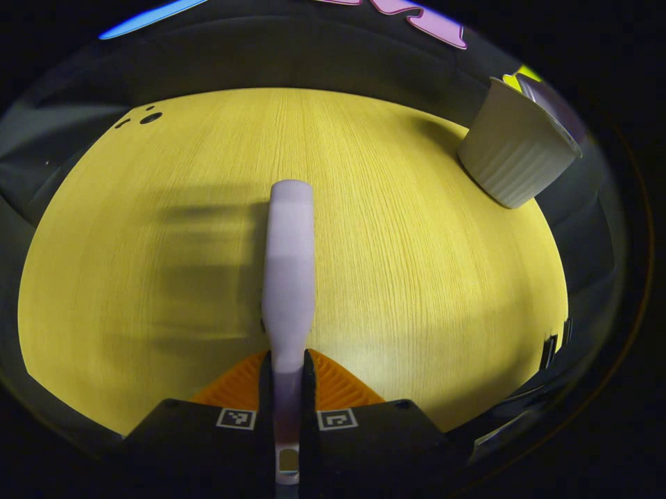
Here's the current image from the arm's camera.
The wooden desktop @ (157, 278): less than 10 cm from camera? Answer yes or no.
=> No
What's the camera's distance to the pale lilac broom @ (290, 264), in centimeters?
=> About 13.4 cm
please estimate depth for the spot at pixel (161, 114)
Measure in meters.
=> About 0.298 m
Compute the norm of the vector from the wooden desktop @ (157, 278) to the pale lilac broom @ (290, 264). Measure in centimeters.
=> About 15.4 cm
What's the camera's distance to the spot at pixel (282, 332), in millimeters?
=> About 116 mm
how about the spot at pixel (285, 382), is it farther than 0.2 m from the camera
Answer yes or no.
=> No
